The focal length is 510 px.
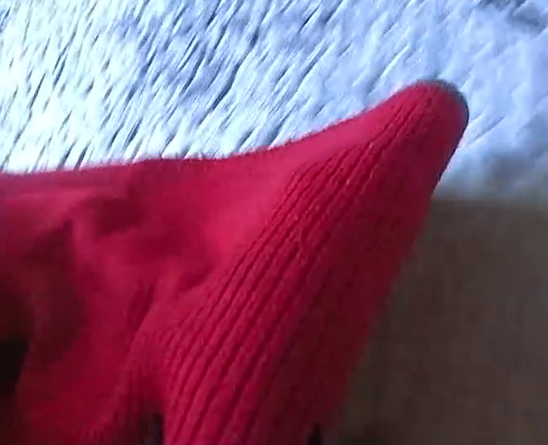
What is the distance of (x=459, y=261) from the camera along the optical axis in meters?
0.22

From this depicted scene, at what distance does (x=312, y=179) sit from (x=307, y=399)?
71 millimetres

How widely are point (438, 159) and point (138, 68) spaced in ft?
0.98

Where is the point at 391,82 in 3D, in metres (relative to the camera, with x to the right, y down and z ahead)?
(0.073, -0.088, 0.303)

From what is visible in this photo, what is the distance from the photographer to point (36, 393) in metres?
0.16

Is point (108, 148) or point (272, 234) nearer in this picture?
point (272, 234)

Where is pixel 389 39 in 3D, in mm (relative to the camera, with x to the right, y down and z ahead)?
(79, -127, 329)

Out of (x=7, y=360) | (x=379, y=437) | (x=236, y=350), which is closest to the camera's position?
(x=236, y=350)

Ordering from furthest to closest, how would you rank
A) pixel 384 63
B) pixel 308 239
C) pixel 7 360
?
pixel 384 63 → pixel 7 360 → pixel 308 239

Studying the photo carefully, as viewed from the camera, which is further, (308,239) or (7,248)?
(7,248)

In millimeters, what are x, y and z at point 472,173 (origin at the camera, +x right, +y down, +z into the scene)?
(100, -27, 245)

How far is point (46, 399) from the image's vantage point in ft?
0.52

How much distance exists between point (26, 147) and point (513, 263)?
0.36 m

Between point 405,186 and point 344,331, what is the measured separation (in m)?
0.06

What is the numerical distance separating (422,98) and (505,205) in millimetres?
79

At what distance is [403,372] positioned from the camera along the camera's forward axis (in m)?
0.20

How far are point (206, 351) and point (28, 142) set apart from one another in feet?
1.16

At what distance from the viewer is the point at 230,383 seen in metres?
0.10

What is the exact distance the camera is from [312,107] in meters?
0.31

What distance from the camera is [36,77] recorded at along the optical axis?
44.6 centimetres

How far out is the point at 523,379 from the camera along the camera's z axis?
6.97 inches

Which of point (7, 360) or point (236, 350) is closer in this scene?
point (236, 350)

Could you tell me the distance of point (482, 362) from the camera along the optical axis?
0.614ft
